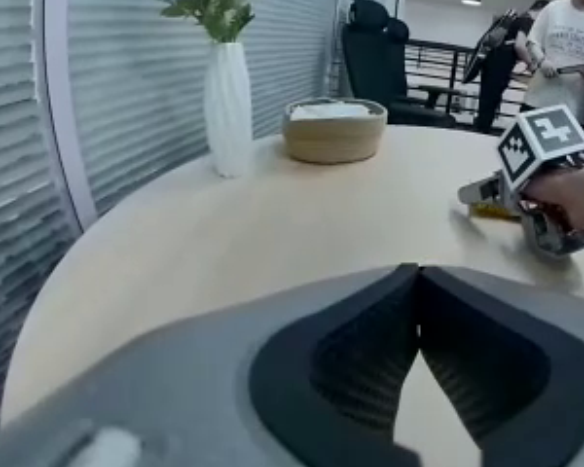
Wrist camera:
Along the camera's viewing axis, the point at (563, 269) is 10.3 inches out.
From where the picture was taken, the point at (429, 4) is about 101.7 inches away.
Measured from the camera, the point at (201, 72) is 22.8 inches away.
